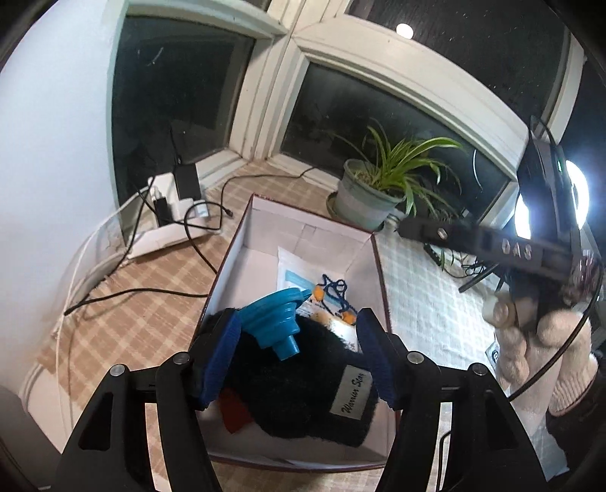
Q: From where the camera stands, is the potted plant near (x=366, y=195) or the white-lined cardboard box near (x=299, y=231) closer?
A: The white-lined cardboard box is the nearer one.
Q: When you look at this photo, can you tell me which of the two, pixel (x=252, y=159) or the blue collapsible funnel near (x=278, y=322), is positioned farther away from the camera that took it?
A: pixel (x=252, y=159)
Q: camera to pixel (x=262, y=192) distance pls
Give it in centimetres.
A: 50.0 cm.
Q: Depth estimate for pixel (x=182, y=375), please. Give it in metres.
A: Pixel (x=182, y=375) sits about 0.064 m away.
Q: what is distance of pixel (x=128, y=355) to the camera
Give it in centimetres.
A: Approximately 19.6 cm.
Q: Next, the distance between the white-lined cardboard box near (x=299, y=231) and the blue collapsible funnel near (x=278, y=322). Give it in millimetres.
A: Best guess: 204 mm.
